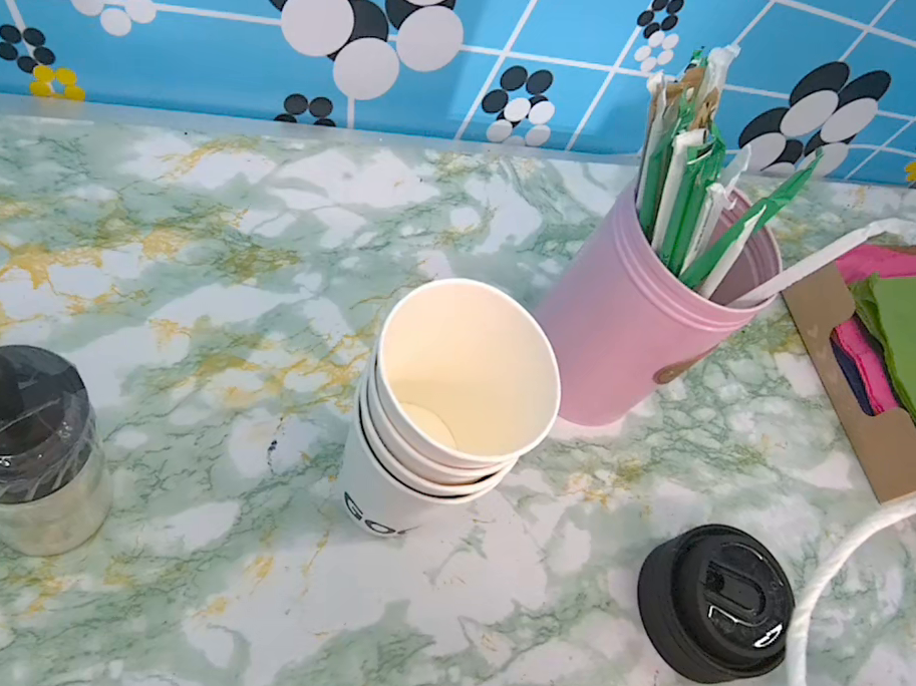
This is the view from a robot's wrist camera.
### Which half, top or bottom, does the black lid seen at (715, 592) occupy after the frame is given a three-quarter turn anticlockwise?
bottom

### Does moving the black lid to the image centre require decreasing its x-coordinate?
yes

